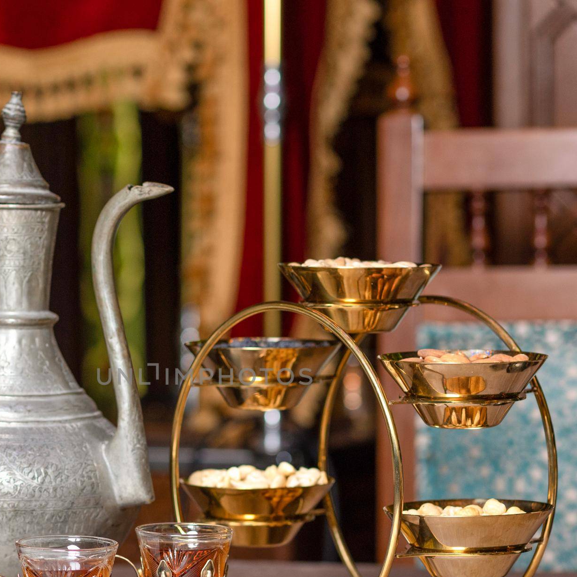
> What depth does the camera see the silver metal teapot at?
[a] 316 cm
[b] 110 cm
[c] 536 cm
[d] 187 cm
b
> For this image, determine the depth of the teapot lid.
[a] 58 cm
[b] 113 cm
b
> Looking at this photo, what's the depth of the brass bowl at (x=463, y=376)?
[a] 71 cm
[b] 102 cm
[c] 146 cm
b
